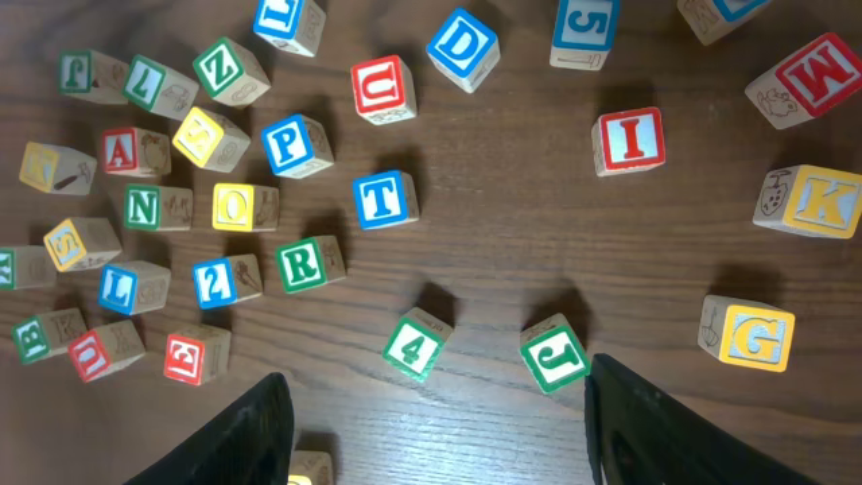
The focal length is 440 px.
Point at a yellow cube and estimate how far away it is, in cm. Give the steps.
Pixel: (244, 202)
Edge pixels: (245, 185), (245, 231)
Size in the image = 231 - 185 = 46 px
Actual size ≈ 2.9 cm
Distance from the camera = focal length * actual size / size in the image = 440 * 2.9 / 46 = 27.7 cm
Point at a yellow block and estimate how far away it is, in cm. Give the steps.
Pixel: (758, 328)
Edge pixels: (752, 366), (761, 309)
Size in the image = sqrt((761 - 752)^2 + (366 - 309)^2) = 58 px
Actual size ≈ 2.9 cm
Distance from the camera = focal length * actual size / size in the image = 440 * 2.9 / 58 = 22.0 cm
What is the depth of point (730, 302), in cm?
22.4
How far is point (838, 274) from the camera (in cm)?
23.3
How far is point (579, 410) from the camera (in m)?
0.27
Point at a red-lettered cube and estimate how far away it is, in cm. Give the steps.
Pixel: (626, 132)
Edge pixels: (624, 112), (632, 171)
Size in the image = sqrt((632 - 624)^2 + (171 - 112)^2) = 60 px
Actual size ≈ 3.1 cm
Distance from the camera = focal length * actual size / size in the image = 440 * 3.1 / 60 = 22.7 cm
